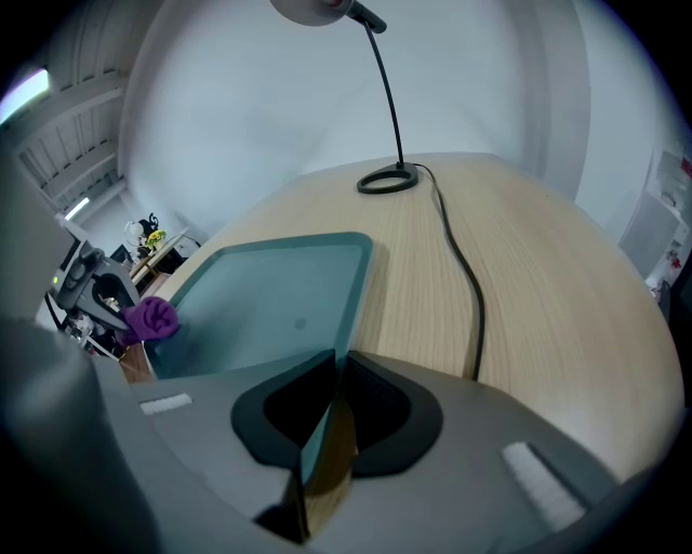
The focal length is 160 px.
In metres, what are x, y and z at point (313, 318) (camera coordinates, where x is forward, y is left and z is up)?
(0.142, 0.029, -0.038)

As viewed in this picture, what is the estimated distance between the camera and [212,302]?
187 millimetres

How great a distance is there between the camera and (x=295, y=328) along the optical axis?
0.14 m

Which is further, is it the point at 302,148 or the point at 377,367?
the point at 302,148

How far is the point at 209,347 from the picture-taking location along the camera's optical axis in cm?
14.1

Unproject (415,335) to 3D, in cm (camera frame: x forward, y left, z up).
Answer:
(10.6, -4.9, -4.2)

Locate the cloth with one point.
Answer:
(152,319)

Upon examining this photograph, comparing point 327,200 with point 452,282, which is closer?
point 452,282

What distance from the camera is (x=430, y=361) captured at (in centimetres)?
9.0

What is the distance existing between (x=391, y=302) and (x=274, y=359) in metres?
0.11

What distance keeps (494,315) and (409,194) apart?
0.26 meters

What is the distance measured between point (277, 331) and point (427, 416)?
5.30 inches

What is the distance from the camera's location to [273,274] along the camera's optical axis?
7.64 inches

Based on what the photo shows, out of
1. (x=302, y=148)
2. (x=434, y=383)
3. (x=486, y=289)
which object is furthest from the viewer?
(x=302, y=148)

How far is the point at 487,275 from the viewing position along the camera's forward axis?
11.9 cm

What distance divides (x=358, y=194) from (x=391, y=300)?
287 mm

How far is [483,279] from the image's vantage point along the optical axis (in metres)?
0.12

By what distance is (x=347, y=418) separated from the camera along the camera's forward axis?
0.309 feet
